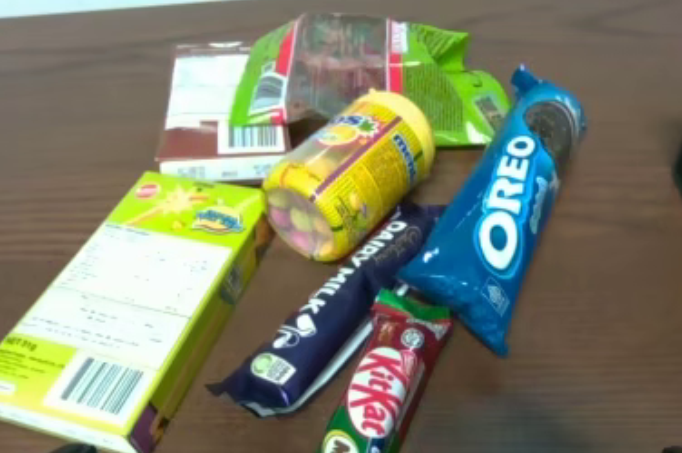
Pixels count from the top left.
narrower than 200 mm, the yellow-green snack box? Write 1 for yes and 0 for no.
1
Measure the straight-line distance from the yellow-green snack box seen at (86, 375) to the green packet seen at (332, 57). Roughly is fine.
Somewhere around 259 mm.
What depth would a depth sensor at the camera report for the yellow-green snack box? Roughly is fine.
Roughly 239 mm from the viewpoint.
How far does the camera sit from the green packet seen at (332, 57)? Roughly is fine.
395 mm.
